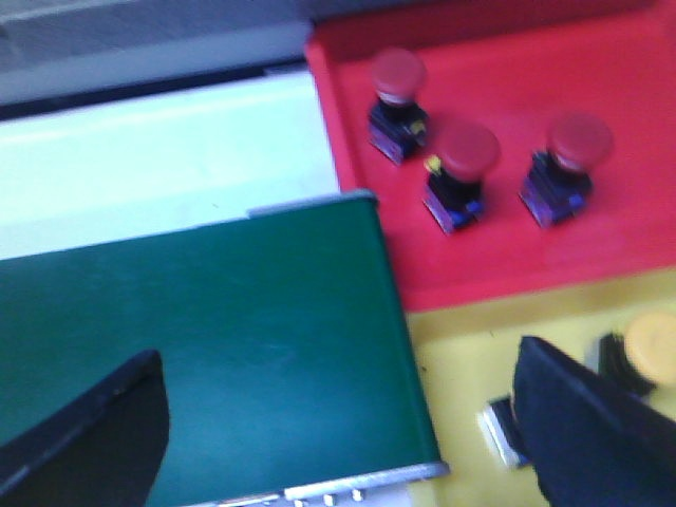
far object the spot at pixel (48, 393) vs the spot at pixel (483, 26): The spot at pixel (483, 26).
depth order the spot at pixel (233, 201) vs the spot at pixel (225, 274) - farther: The spot at pixel (233, 201).
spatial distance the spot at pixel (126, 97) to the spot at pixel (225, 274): 24.7 cm.
